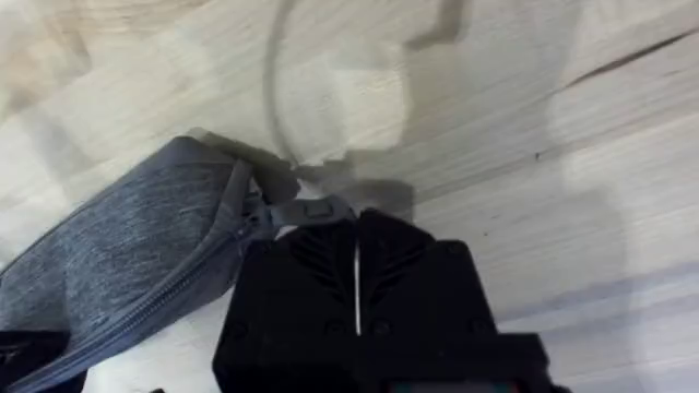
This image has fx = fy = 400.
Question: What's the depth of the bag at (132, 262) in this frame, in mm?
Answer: 179 mm

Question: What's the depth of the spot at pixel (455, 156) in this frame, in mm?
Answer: 203 mm

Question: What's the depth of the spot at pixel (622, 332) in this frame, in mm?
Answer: 225 mm

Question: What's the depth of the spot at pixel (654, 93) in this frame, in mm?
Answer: 177 mm

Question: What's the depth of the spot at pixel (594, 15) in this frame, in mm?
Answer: 170 mm

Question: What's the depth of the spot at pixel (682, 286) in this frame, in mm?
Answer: 209 mm

